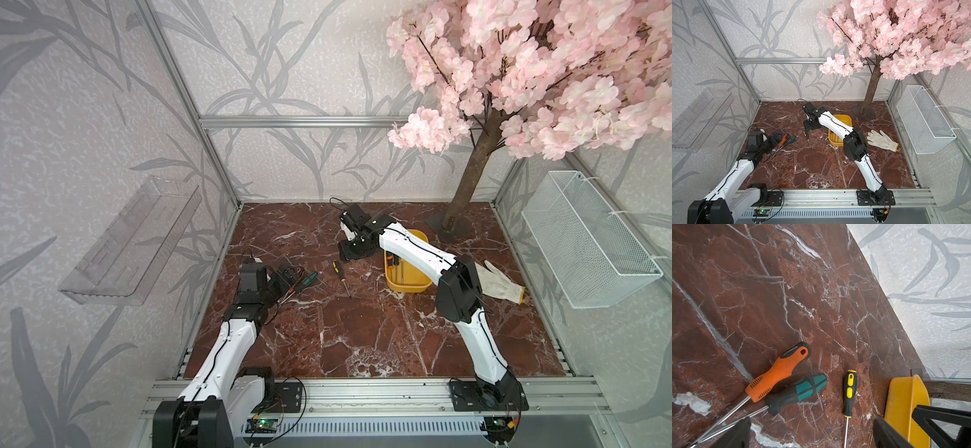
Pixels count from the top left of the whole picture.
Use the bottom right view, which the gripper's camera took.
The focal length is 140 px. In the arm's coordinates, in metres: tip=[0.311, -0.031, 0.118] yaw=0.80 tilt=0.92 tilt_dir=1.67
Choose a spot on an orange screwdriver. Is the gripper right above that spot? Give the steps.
Orange screwdriver: at (778, 372)
Spot straight below the gripper: (756, 403)
Error right in the image ≈ 0.016 m
Error up in the image ≈ 0.035 m
Image right, in the arm's axes = (cos(yaw), sin(yaw)) = (cos(0.80), sin(0.80)) = (0.697, 0.717)
Image up, in the arm's axes = (-sin(yaw), cos(yaw)) = (-0.717, 0.697)
Move = error right · image right + error up · image up = 0.016 · (0.697, 0.717) + 0.035 · (-0.717, 0.697) = (-0.014, 0.036) m
Target = tip + move = (0.311, -0.031) + (-0.014, 0.036) = (0.297, 0.005) m
Length of the move = √((-0.014)² + 0.036²) = 0.039 m
Lined up (within 0.02 m)? 0.039 ≥ 0.02, so no
